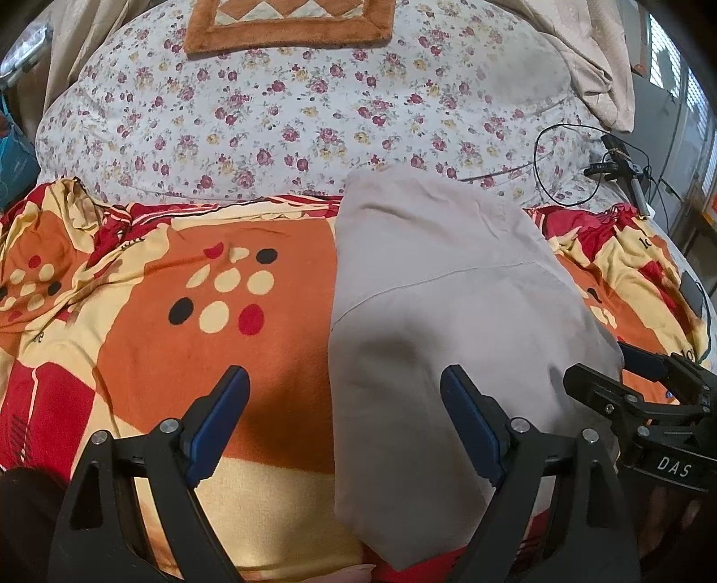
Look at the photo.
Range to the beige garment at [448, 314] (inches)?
6.3
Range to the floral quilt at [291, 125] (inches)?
15.5
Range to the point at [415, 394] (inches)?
5.1
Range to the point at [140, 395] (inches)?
6.6
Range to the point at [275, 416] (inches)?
6.9
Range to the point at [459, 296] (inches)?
6.6
